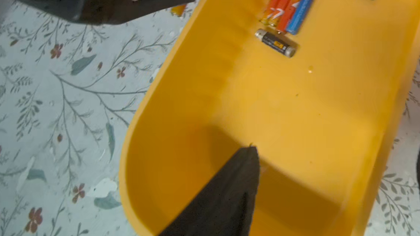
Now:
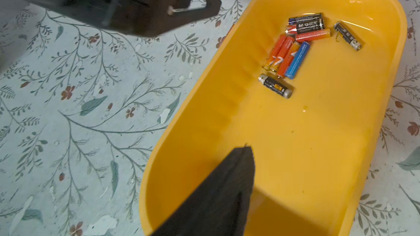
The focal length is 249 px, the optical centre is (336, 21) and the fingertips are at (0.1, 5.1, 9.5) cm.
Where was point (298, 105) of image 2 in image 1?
[302, 64]
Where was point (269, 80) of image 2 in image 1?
[268, 36]
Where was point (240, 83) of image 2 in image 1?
[234, 40]
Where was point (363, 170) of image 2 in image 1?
[383, 144]
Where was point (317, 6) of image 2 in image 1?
out of view
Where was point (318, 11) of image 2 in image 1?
out of view
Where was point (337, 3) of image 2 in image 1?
out of view
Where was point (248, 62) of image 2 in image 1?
[241, 16]
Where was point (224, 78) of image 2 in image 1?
[213, 36]
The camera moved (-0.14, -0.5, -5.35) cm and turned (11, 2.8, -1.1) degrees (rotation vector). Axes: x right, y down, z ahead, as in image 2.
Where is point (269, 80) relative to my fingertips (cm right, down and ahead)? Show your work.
In image 1: (268, 36)
Lens distortion: small
With the camera's turn undone = (268, 36) rotated by (-11, -2.8, 1.1) degrees = (252, 84)
Parallax in x = 252 - 269 = -17 px
Pixels from centre = 252 - 336 = -84 px
Depth = (focal length × move right - pixels from centre × move ahead) / parallax = (249 × (-0.14) - (-84) × (-5.35)) / (-17) = (-34.86 - 449.4) / (-17) = -484.26 / (-17) = 28.5 cm
Right of the camera ≈ -7.7 cm
Down from the camera ≈ 6.3 cm
Offset = (right, down, depth) - fingertips = (-7.7, 6.3, 28.5) - (0.1, 5.1, 9.5) = (-7.8, 1.2, 19.0) cm
Between the fingers? no
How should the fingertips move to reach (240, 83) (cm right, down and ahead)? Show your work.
In image 1: (234, 40)
Lens distortion: small
With the camera's turn undone = (234, 40) rotated by (-11, -2.8, 1.1) degrees = (215, 88)
Parallax in x = 215 - 240 = -25 px
Pixels from centre = 215 - 336 = -121 px
Depth = (focal length × move right - pixels from centre × move ahead) / parallax = (249 × (-0.14) - (-121) × (-5.35)) / (-25) = (-34.86 - 647.35) / (-25) = -682.21 / (-25) = 27.3 cm
Right of the camera ≈ -10.6 cm
Down from the camera ≈ 6.3 cm
Offset = (right, down, depth) - fingertips = (-10.6, 6.3, 27.3) - (0.1, 5.1, 9.5) = (-10.7, 1.2, 17.8) cm
Between the fingers? no
